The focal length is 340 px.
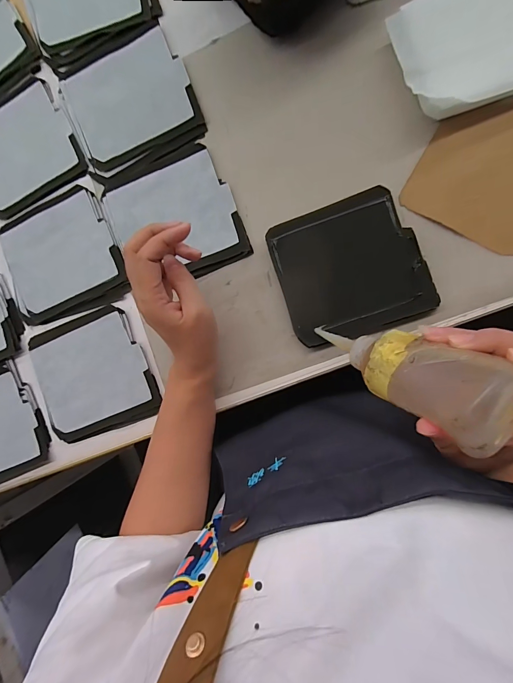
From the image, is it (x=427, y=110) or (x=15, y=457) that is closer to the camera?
(x=427, y=110)

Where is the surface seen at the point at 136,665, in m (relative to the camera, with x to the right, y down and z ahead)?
(-0.064, 0.172, 0.179)

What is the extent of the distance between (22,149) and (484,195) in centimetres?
50.5

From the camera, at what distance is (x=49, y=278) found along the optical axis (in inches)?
15.83

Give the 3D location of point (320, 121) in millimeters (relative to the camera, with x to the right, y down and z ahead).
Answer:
(66, -229, 352)

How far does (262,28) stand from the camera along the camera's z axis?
0.348 meters

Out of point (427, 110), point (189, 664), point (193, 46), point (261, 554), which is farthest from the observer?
point (193, 46)

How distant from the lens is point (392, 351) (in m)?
0.245

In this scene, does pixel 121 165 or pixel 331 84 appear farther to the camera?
pixel 121 165

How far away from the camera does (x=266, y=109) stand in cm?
35.9

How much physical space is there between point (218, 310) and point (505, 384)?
261mm

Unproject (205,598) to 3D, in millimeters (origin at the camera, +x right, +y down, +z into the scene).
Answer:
(-30, 153, 201)

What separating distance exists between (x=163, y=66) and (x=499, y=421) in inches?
17.92

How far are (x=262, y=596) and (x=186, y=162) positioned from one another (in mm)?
391

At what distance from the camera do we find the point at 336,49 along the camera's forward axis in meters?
0.344

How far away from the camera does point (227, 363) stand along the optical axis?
1.207 ft

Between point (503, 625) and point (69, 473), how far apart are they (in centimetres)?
77.3

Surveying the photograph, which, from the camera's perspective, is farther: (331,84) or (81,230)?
(81,230)

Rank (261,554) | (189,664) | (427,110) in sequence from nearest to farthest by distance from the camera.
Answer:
(189,664) → (261,554) → (427,110)

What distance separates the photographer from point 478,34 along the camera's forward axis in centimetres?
30.2

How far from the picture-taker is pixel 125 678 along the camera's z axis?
17.5cm

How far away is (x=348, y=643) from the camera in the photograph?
16.2 cm

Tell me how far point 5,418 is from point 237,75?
0.472 meters
